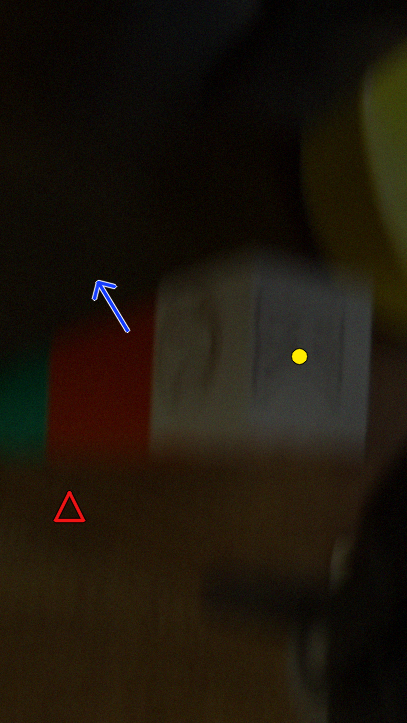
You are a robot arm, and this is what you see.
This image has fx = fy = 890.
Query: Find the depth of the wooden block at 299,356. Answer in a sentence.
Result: The depth at the wooden block at 299,356 is 15.6 cm.
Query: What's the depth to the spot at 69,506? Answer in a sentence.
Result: The camera is separated from the spot at 69,506 by 29.2 cm.
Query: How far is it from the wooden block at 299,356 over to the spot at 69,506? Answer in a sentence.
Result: The distance from the wooden block at 299,356 to the spot at 69,506 is 15.7 cm.
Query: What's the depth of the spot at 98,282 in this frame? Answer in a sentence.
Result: The range from the camera to the spot at 98,282 is 30.9 cm.
